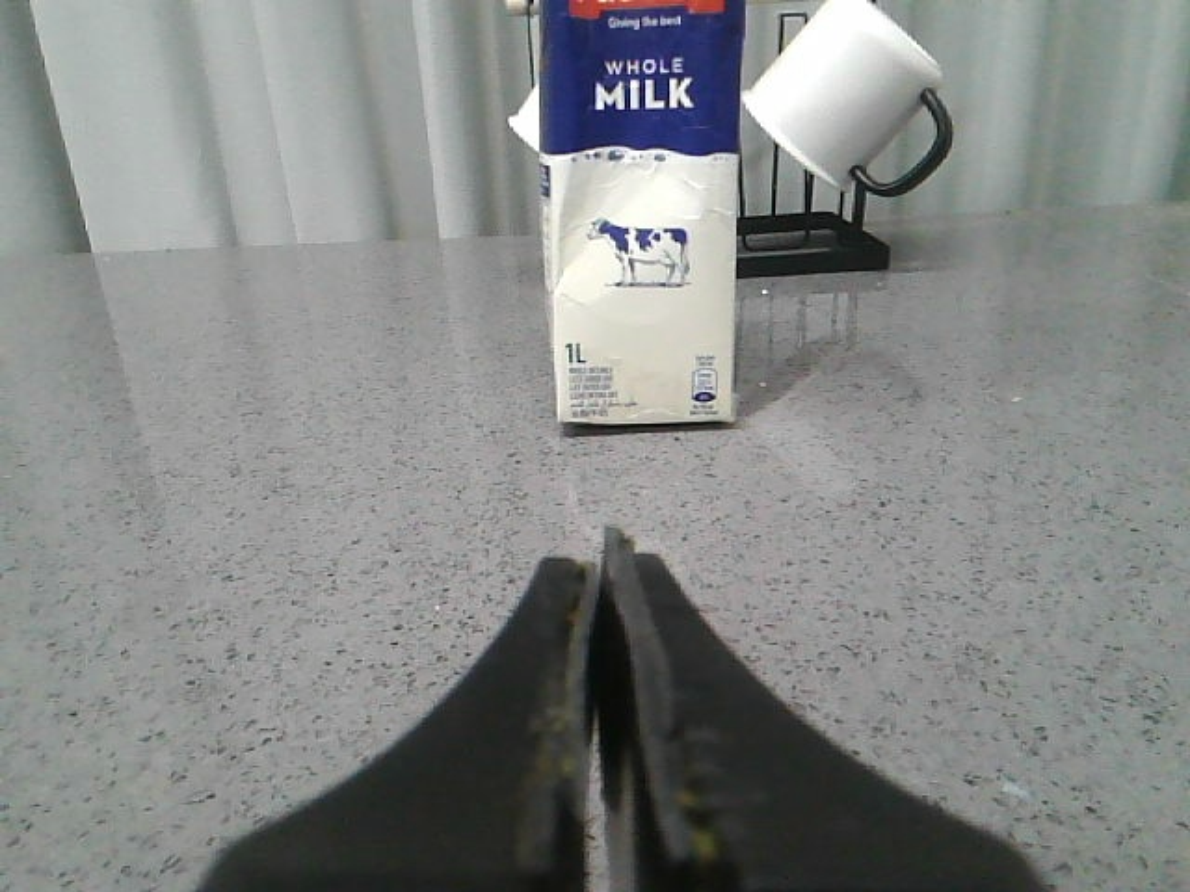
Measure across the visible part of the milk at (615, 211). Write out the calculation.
True span ≈ 7.2 cm
Opposite edges: (543, 211), (735, 211)
Span in pixels = 735 − 543 = 192 px
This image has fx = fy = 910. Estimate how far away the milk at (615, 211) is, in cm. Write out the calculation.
Distance from the camera = focal length × true span / span in pixels = 910 × 7.2 / 192 = 34.1 cm
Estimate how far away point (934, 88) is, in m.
0.539
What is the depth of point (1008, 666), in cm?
23.6
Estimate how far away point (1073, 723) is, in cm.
21.6
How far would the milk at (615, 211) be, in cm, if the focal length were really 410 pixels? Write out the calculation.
Distance from the camera = focal length × true span / span in pixels = 410 × 7.2 / 192 = 15.4 cm
